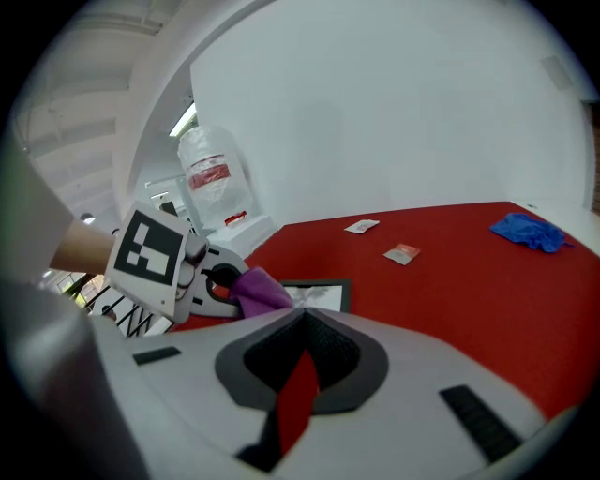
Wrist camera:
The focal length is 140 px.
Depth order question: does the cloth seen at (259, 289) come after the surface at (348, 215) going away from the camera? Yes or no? No
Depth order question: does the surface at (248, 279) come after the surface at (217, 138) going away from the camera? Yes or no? No
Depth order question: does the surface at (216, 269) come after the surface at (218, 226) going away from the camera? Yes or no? No
